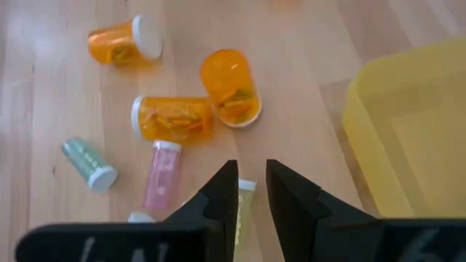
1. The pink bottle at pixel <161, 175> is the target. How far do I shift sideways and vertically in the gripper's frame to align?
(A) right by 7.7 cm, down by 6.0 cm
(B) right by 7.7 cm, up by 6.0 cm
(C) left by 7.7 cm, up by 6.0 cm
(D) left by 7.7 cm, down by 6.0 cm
(D) left by 7.7 cm, down by 6.0 cm
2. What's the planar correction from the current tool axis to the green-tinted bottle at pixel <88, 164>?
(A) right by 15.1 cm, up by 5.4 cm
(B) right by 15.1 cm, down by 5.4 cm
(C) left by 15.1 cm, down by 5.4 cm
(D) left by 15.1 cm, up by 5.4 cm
(C) left by 15.1 cm, down by 5.4 cm
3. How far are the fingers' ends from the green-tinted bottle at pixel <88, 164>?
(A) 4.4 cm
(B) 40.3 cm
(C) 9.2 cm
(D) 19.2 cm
(D) 19.2 cm
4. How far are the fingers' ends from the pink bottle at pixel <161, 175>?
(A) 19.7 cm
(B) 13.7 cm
(B) 13.7 cm
